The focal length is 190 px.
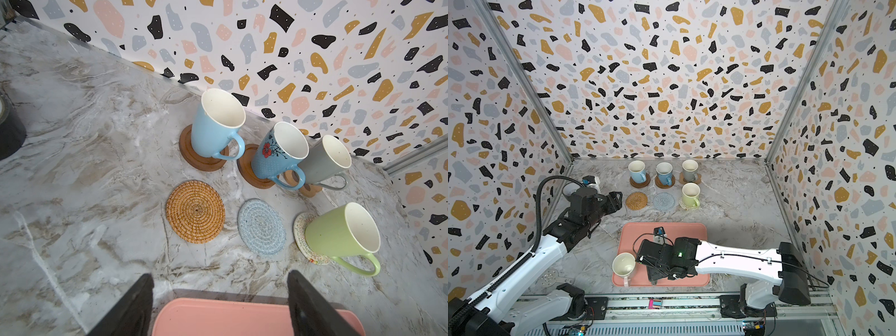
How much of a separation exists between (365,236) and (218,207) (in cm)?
27.8

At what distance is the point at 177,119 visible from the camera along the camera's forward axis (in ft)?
1.368

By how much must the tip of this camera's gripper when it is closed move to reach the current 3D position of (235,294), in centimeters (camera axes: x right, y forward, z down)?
(2.2, 20.2, 13.3)

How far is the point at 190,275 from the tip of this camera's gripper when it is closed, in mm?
217

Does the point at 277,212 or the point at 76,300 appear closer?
the point at 76,300

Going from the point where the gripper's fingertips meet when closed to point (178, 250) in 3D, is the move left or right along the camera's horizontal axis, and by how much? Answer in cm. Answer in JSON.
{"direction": "left", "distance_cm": 6.8}

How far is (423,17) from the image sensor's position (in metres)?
0.401

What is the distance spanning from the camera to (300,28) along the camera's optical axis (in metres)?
0.415

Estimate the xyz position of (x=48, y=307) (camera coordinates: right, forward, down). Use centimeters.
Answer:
(-20.1, 20.3, 14.9)

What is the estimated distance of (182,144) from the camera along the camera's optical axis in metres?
0.376

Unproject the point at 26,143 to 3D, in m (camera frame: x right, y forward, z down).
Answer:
(-0.293, 0.274, -0.034)

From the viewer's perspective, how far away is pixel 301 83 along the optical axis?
1.673 ft

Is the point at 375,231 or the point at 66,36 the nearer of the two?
the point at 375,231

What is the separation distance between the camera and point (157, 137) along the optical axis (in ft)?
1.226

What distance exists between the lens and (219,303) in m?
0.268

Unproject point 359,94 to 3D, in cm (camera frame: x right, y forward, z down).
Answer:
(36.7, 53.1, -18.6)

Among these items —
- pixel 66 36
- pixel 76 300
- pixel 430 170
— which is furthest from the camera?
pixel 430 170

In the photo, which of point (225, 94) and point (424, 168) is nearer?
point (225, 94)

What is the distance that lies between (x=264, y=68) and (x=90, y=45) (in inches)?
16.03

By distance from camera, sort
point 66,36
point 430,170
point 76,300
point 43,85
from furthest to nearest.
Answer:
point 430,170, point 66,36, point 43,85, point 76,300

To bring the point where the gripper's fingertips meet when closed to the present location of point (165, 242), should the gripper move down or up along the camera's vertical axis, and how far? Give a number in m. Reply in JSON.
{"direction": "down", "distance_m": 0.054}

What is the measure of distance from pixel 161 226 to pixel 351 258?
43.6cm

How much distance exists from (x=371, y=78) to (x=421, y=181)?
44.6cm

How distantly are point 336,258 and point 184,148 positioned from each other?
36.3 cm

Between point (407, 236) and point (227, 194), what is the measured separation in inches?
23.72

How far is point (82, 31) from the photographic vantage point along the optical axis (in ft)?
1.373

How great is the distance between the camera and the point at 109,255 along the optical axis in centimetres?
25.0
